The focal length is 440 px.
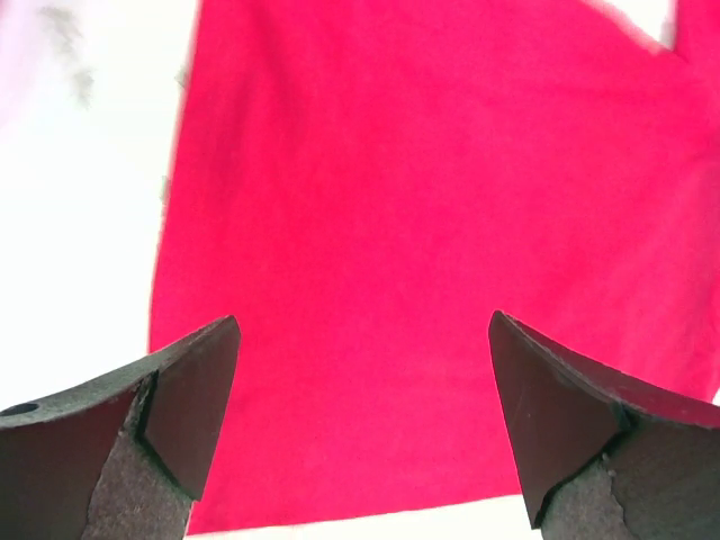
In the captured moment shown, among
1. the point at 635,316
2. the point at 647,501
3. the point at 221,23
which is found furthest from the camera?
the point at 635,316

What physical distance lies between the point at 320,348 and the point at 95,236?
16.2 centimetres

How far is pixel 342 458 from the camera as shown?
1.136ft

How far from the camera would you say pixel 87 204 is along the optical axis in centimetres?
25.3

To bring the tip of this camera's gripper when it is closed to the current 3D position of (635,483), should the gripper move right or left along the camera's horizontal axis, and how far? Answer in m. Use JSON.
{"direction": "right", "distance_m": 0.044}

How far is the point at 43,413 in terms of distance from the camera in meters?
0.071

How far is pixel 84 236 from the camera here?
255 mm

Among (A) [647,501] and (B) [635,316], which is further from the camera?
(B) [635,316]

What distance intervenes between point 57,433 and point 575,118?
0.437 meters

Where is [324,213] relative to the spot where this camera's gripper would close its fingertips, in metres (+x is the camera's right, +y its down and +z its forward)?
(-0.028, -0.060, 0.162)

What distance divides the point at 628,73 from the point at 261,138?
0.356 meters

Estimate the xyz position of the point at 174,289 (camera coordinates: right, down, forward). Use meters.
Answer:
(-0.121, 0.012, 0.278)

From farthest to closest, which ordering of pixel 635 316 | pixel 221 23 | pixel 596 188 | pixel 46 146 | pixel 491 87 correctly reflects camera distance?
pixel 635 316, pixel 596 188, pixel 491 87, pixel 221 23, pixel 46 146

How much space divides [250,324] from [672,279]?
0.462 m

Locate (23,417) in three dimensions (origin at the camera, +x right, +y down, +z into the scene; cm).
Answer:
(-5.3, 2.2, 6.7)

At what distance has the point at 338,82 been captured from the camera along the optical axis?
11.88 inches

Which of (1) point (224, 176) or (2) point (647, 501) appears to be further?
(1) point (224, 176)

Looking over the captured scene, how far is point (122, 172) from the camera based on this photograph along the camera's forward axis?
0.258 m

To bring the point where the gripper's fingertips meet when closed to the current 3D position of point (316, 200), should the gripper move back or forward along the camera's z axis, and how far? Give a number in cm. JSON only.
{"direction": "forward", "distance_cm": 15.9}

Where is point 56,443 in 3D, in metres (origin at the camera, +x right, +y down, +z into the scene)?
(-0.044, 0.025, 0.062)

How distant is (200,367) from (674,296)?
21.50 inches

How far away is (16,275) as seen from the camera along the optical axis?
0.800 ft

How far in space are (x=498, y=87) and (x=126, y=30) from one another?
0.268m

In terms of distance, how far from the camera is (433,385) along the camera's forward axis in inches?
14.65

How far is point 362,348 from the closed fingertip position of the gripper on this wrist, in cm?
19.3

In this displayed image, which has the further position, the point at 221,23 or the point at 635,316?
the point at 635,316

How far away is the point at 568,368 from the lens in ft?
0.315
